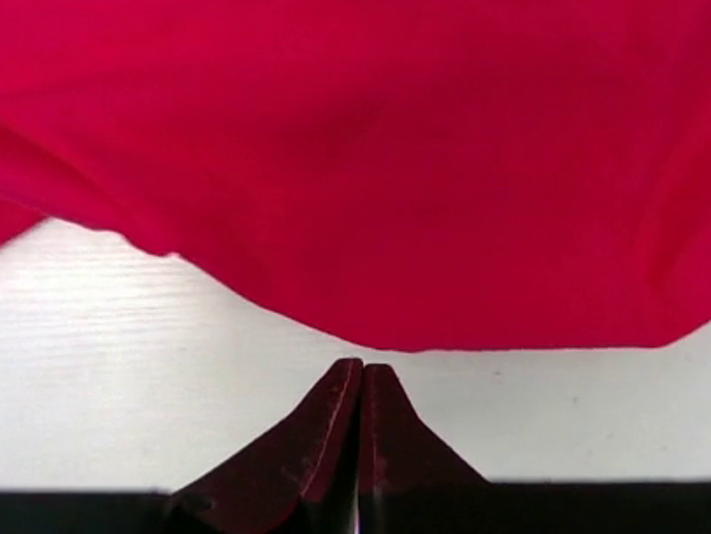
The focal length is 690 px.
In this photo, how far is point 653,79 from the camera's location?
0.23 m

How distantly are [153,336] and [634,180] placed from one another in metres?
0.18

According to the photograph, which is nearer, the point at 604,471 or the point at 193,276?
the point at 193,276

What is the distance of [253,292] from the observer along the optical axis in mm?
246

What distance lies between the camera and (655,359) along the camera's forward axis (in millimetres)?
269

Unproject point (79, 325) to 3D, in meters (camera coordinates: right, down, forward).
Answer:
(-0.099, 0.021, 0.250)

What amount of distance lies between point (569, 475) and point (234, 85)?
0.20m

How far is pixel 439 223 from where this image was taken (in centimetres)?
24.6

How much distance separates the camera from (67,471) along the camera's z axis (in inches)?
10.46

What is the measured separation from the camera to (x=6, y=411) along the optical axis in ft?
0.84

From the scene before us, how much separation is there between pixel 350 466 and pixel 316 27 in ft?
0.55

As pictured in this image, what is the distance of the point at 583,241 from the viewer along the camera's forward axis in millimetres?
250

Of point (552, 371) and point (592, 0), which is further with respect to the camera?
point (552, 371)

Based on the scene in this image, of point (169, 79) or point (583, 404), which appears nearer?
point (169, 79)

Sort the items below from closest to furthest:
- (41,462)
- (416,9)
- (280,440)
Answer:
1. (280,440)
2. (416,9)
3. (41,462)

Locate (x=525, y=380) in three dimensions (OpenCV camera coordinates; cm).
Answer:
(6.8, 4.5, 26.8)

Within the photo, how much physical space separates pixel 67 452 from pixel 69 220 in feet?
0.30

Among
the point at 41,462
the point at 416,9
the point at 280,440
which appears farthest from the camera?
the point at 41,462

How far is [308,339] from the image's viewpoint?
0.26 meters

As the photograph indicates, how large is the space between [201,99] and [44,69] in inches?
1.91

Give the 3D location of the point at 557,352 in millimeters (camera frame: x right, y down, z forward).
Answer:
(80, 34, 266)

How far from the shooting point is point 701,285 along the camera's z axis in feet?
0.84

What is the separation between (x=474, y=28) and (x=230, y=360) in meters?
0.14
